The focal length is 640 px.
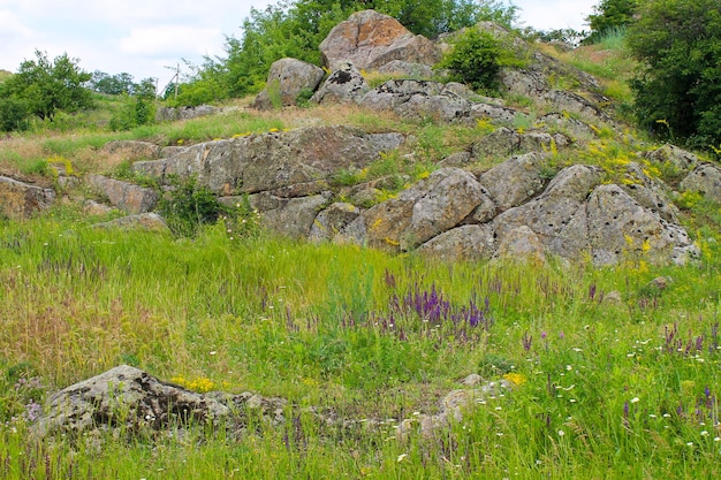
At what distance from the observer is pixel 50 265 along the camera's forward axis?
7.41 metres

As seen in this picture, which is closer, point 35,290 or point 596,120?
point 35,290

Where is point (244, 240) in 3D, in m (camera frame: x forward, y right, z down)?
(9.24, -1.67, 0.00)

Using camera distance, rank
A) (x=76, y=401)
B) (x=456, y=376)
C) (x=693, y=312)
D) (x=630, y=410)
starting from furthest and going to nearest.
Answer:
(x=693, y=312)
(x=456, y=376)
(x=76, y=401)
(x=630, y=410)

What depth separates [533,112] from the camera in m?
15.5

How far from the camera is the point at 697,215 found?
11.2m

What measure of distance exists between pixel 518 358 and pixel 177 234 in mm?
7323

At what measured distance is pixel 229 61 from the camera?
94.2 feet

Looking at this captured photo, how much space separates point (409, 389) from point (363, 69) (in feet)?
59.4

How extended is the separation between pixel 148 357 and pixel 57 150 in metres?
11.0

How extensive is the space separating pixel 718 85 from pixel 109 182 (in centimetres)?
1396

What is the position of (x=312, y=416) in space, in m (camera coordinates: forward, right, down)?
(4.12, -0.31, 1.13)

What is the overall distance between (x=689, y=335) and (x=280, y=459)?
322 cm

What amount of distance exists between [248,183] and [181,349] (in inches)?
287

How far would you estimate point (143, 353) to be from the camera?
210 inches

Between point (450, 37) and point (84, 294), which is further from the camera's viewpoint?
point (450, 37)

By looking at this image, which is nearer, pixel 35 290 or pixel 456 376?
pixel 456 376

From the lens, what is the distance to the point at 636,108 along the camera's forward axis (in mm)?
18031

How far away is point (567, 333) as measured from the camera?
5.66 m

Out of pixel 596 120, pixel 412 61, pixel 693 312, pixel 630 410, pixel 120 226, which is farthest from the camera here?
pixel 412 61

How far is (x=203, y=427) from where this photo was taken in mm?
3939

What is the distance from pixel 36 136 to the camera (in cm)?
1788

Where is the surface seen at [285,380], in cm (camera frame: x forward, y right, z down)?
(499, -59, 109)
